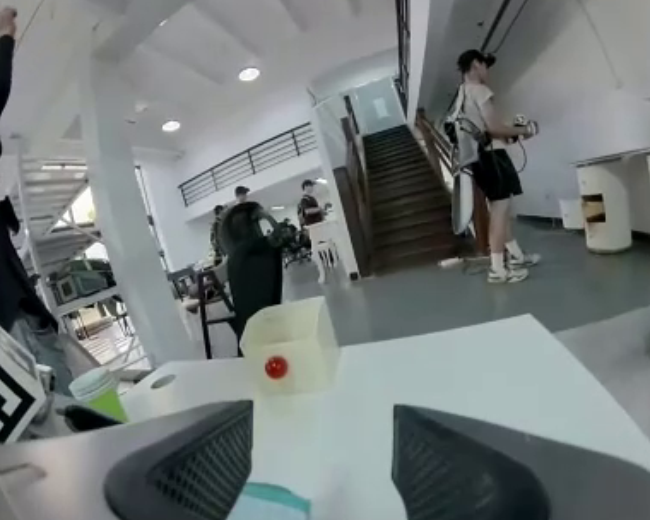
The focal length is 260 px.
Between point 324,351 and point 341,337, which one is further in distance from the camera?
point 341,337

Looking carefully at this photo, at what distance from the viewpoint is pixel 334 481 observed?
0.611ft

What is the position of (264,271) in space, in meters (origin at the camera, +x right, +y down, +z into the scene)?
(-0.210, 0.037, 0.873)

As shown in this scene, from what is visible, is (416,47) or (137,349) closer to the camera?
(137,349)

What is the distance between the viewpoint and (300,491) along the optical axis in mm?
181

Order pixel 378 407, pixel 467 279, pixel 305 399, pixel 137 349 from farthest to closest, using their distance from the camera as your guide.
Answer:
pixel 467 279 > pixel 137 349 > pixel 305 399 > pixel 378 407

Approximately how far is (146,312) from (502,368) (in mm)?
1711

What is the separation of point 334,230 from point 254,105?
8.124 ft

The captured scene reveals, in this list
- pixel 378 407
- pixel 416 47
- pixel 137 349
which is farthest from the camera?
pixel 416 47

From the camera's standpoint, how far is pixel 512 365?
0.26m

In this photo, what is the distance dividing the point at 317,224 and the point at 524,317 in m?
3.00

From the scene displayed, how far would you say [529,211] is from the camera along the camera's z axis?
3.34 metres

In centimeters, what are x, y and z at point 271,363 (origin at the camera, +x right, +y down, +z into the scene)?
(-7.2, 13.7, 32.1)

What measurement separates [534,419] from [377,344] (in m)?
0.27

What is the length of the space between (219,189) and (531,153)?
4.80 meters

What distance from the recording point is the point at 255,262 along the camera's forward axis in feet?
2.69

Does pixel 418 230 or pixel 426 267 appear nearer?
pixel 426 267

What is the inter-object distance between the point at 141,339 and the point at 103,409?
1416 mm

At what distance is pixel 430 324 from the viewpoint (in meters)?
1.45

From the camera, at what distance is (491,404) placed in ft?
0.71

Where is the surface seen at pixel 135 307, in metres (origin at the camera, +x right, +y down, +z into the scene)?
(-1.168, 0.276, 1.357)

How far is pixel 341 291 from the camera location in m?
2.69

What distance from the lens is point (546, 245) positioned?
2.17m
